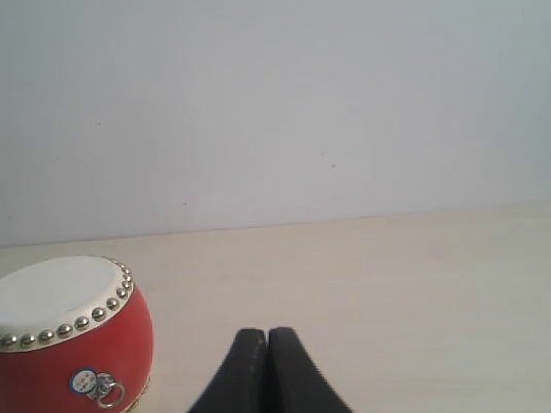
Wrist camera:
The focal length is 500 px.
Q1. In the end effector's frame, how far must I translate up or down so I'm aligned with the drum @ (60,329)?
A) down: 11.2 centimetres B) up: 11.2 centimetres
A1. A

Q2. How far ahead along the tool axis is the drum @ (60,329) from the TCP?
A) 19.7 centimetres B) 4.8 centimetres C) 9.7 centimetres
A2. A

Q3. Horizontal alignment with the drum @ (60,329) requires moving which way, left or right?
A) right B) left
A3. B

